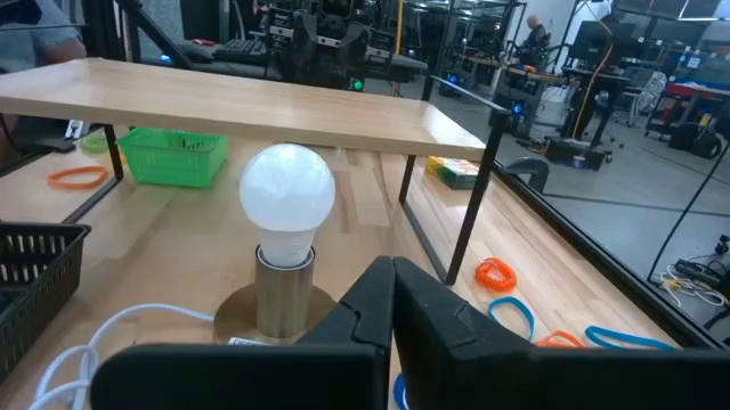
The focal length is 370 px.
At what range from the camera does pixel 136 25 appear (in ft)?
2.092

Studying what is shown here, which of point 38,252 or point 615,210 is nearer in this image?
point 38,252

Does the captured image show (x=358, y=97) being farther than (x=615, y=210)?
No

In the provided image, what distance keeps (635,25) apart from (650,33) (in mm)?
162

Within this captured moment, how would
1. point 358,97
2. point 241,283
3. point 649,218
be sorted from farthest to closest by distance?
point 649,218 → point 358,97 → point 241,283

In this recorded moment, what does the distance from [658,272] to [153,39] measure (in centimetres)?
276.6

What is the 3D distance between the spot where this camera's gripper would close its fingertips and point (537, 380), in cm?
7.3

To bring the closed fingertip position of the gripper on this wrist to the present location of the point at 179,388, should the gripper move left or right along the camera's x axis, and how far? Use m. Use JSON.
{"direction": "left", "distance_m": 0.028}

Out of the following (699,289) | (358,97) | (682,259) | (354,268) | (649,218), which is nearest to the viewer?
(354,268)

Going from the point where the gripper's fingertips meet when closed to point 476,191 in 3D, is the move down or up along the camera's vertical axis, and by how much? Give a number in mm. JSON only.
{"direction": "up", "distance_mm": 32}

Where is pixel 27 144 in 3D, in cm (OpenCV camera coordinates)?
(-46.3, -8.7, 50.8)

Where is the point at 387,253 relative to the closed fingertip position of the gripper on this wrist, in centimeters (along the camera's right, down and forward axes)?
(1.8, 3.3, 30.1)

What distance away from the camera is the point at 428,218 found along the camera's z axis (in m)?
0.506

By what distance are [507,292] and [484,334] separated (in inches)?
13.80

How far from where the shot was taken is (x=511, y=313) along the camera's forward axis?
0.350m

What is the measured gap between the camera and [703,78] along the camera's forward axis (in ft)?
10.780

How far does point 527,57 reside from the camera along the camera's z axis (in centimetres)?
344.0

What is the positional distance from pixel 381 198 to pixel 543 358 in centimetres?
50.5

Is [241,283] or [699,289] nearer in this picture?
[241,283]

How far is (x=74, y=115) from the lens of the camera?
0.861ft

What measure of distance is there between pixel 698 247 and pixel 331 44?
3.190 meters

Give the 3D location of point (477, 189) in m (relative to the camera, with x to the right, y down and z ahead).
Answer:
(0.106, -0.016, 0.338)

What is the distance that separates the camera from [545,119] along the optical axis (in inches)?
141.68

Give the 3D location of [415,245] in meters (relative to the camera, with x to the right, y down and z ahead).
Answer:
(0.063, 0.045, 0.435)

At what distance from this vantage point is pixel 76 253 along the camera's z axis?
0.918 ft

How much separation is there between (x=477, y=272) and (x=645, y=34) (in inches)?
159.80

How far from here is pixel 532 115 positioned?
3.609 meters
